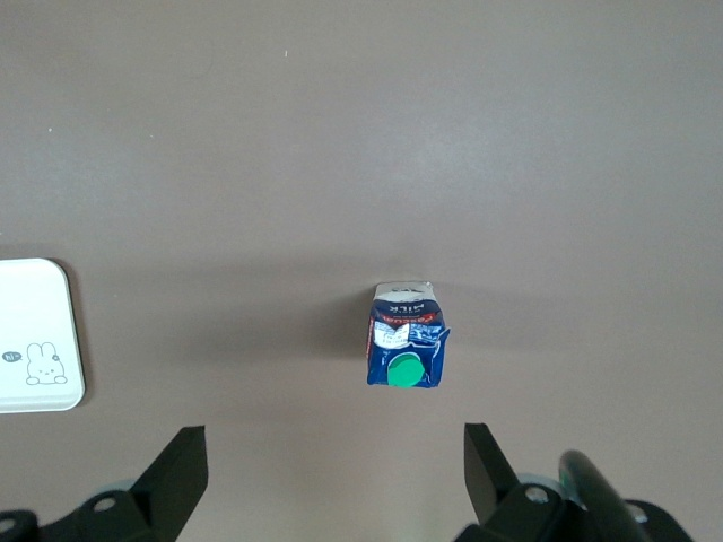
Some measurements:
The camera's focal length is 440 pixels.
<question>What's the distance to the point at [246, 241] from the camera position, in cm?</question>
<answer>~58.4 centimeters.</answer>
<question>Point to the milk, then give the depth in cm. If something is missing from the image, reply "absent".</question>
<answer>[404, 350], 39.8 centimeters</answer>
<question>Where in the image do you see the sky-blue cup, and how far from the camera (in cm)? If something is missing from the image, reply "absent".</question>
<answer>absent</answer>
